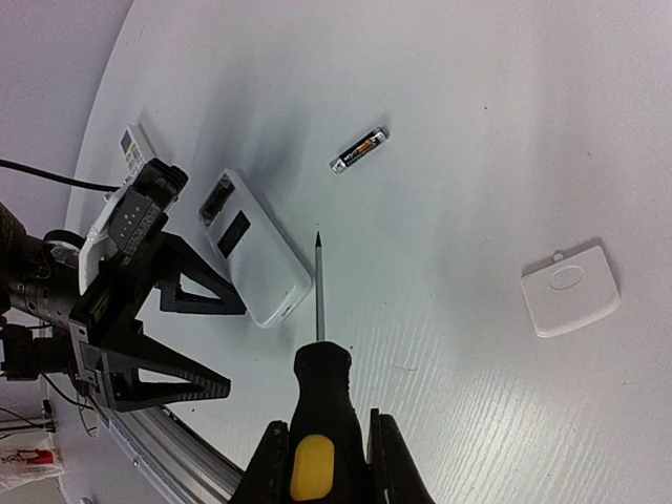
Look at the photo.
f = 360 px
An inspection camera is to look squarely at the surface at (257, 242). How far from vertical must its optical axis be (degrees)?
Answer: 1
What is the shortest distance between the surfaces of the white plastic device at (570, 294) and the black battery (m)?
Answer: 0.120
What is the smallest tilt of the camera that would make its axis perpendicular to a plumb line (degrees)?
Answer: 57
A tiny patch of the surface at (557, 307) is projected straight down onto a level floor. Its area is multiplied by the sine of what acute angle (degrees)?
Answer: 88
